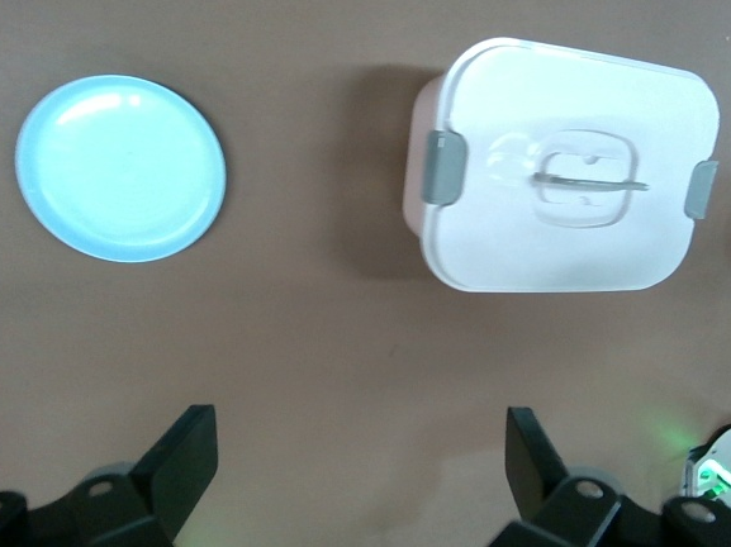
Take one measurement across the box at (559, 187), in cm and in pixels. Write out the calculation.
Real size ≈ 23.7 cm
Edge pixels: (550, 291), (572, 48)
Size in the image = √((572 − 550)² + (291 − 48)²) = 244 px
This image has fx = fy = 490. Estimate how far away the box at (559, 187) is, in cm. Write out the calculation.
Distance = focal length × real size / size in the image = 490 × 23.7 / 244 = 47.6 cm
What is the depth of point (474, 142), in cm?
43.9
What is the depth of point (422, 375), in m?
0.676
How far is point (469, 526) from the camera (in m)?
0.781
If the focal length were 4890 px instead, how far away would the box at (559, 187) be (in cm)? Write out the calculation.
Distance = focal length × real size / size in the image = 4890 × 23.7 / 244 = 475.0 cm
